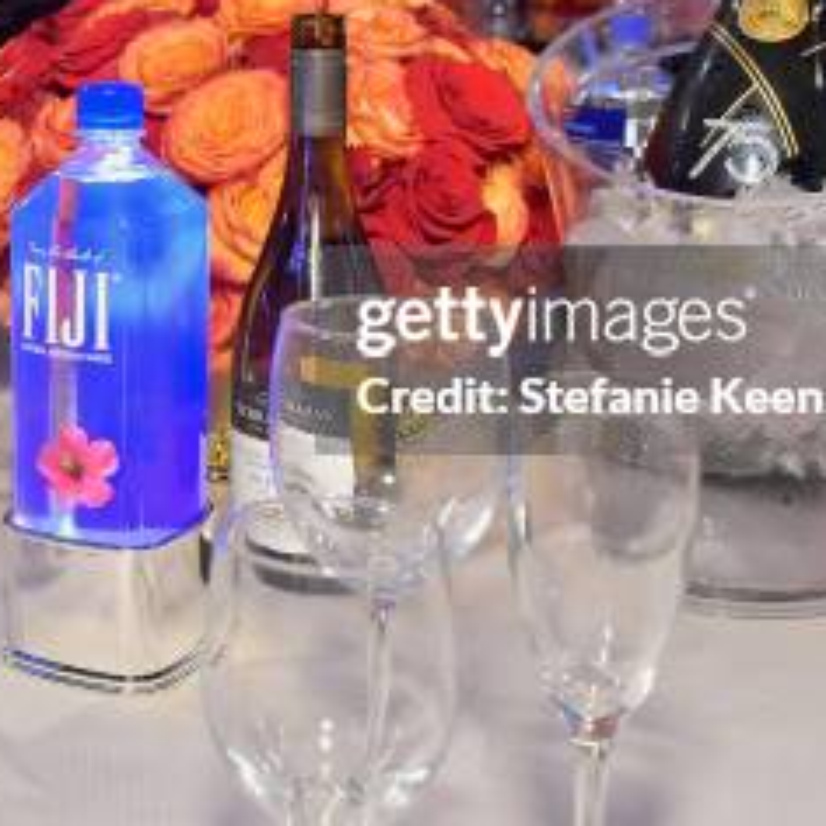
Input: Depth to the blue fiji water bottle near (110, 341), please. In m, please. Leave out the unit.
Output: 1.51
